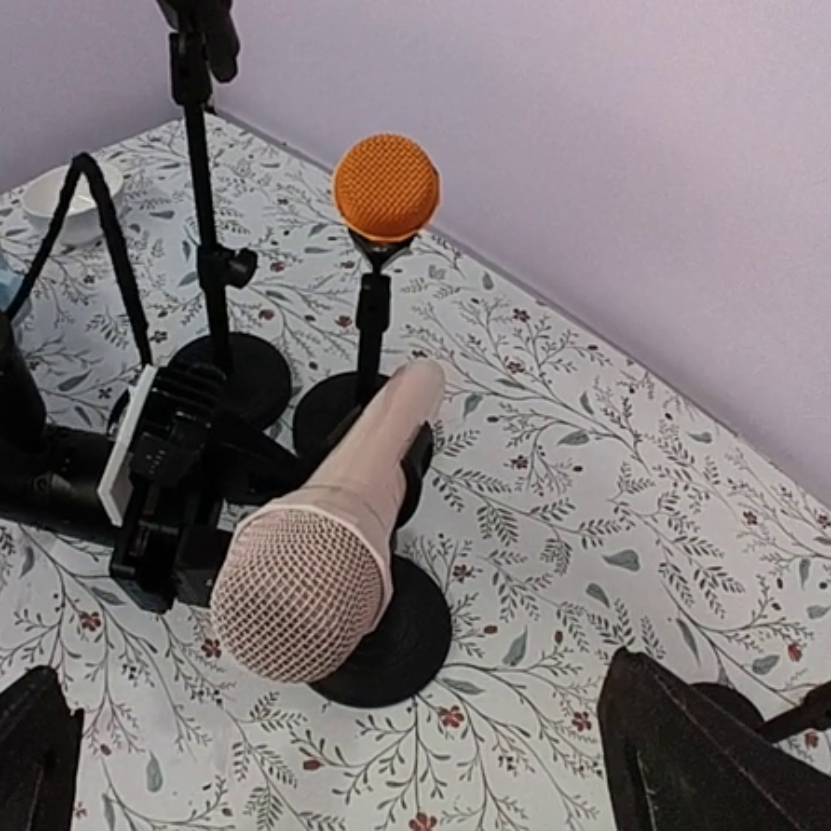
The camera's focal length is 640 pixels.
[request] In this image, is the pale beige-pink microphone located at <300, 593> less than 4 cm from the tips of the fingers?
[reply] No.
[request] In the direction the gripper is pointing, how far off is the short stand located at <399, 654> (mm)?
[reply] Approximately 205 mm.
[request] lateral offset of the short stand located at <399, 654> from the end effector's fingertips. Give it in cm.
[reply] 4.4 cm right.
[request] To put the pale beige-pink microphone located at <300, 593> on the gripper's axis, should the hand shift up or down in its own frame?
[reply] Down.
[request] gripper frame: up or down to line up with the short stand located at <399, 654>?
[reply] Down.
